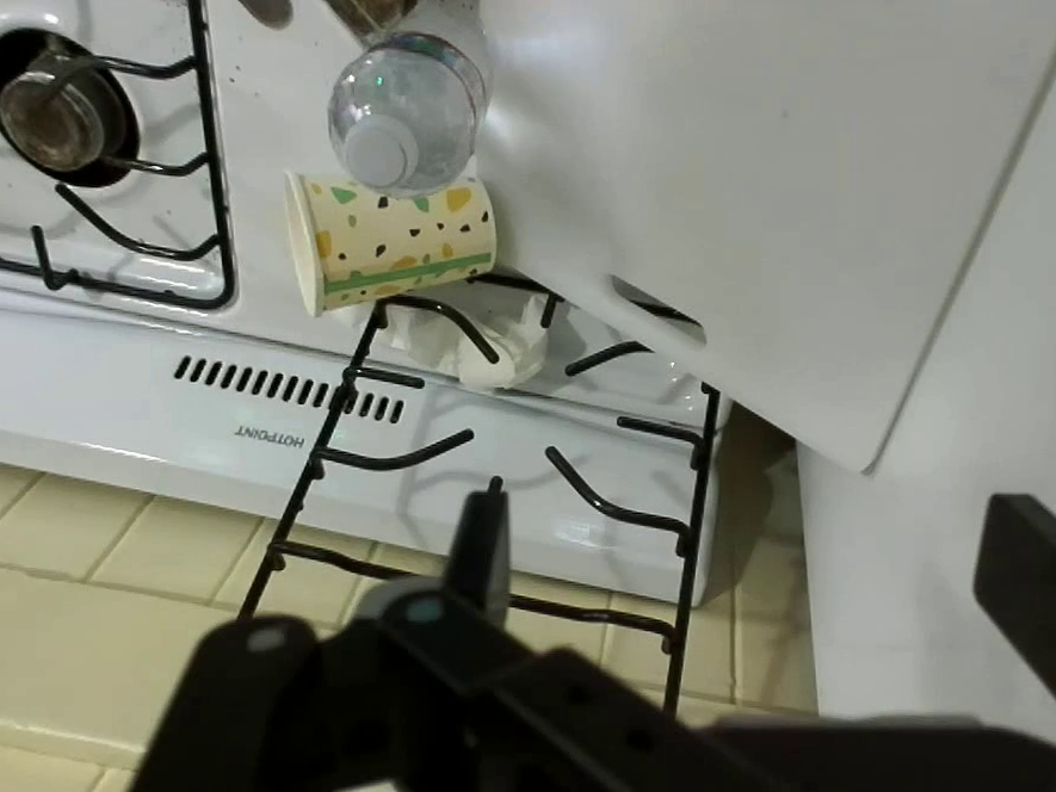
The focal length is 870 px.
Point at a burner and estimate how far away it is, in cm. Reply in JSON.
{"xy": [59, 103], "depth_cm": 54.9}
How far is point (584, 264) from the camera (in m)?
0.51
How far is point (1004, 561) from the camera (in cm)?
15.1
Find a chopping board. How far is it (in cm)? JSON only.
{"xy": [785, 153], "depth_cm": 40.0}
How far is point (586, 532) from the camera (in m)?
0.57
